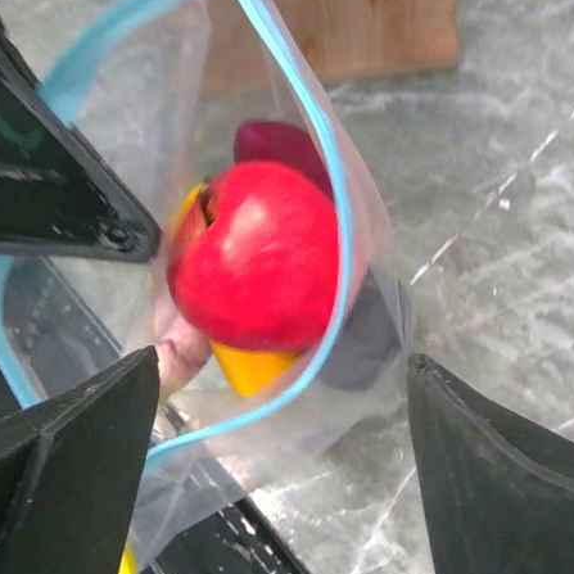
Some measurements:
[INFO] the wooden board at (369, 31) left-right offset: Right 0.05 meters
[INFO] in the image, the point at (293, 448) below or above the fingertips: Below
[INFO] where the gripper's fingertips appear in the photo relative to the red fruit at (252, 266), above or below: Below
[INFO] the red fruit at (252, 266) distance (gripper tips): 0.06 meters
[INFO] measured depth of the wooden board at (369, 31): 0.41 meters
